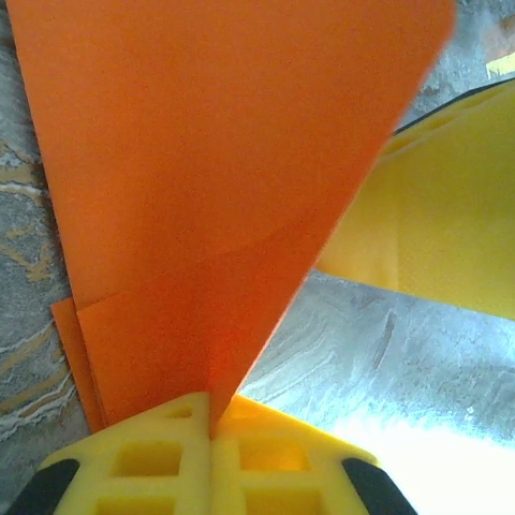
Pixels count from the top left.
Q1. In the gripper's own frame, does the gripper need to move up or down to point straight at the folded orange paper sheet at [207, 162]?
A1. You'd move up.

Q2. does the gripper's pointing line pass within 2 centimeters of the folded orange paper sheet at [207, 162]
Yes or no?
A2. No

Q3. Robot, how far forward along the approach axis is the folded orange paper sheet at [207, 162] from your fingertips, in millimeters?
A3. 17 millimeters or so.

